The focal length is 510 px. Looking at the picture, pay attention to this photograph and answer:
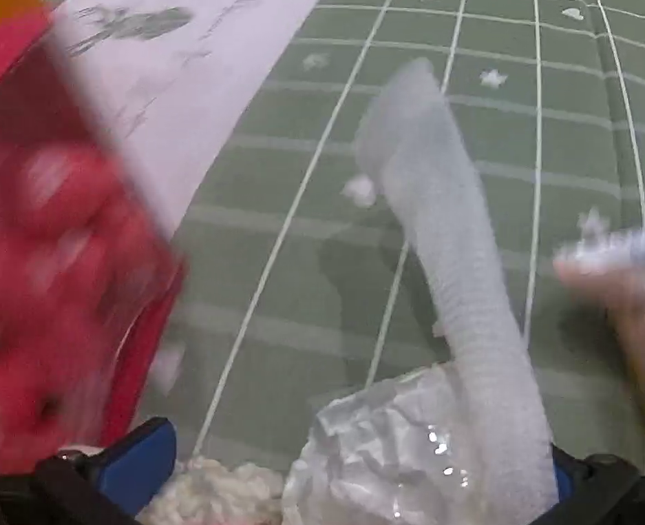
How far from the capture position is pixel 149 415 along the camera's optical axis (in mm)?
172

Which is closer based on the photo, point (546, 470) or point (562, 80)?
point (546, 470)

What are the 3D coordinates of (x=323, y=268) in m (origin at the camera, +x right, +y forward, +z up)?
(0.001, 0.197, -0.002)

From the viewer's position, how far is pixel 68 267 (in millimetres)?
140

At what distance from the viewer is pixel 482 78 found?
0.836 ft

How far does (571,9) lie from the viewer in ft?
0.96

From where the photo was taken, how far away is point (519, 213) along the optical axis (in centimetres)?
20.0

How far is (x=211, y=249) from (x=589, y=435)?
16.0 cm

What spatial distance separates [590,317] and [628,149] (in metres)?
0.10

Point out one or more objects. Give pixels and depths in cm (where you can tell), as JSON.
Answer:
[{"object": "white fluffy wad", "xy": [213, 488]}, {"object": "green checked tablecloth", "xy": [550, 47], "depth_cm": 26.7}, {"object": "crumpled clear plastic wrap", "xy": [383, 461]}]

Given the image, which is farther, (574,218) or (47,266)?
(574,218)

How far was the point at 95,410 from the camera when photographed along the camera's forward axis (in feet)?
0.50

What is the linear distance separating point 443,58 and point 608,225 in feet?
0.44

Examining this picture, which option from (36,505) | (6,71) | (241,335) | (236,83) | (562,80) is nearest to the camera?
(36,505)

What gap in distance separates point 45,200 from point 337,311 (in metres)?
0.11

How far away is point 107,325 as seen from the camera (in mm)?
159

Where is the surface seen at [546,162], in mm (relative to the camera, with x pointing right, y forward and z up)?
(100, 215, 47)

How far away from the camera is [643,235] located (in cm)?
14.8
